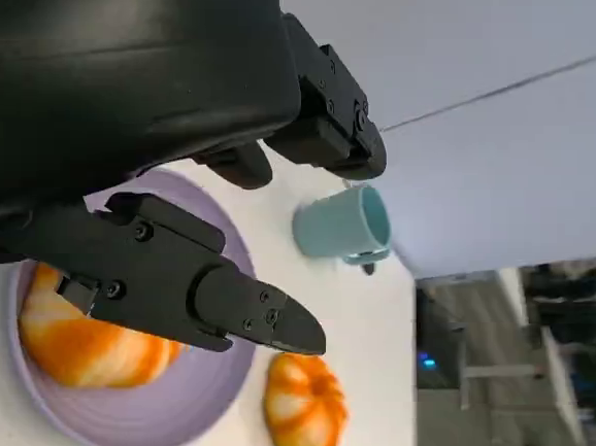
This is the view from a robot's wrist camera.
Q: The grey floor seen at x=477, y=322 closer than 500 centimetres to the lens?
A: yes
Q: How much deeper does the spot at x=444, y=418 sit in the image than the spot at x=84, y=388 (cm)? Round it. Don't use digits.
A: two hundred thirty-eight centimetres
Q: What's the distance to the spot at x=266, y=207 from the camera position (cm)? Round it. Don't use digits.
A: forty-seven centimetres
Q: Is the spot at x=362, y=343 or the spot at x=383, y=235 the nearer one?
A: the spot at x=383, y=235
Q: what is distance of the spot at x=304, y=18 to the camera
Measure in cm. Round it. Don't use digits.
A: forty-three centimetres
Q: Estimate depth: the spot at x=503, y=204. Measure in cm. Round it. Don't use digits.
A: fifty-nine centimetres
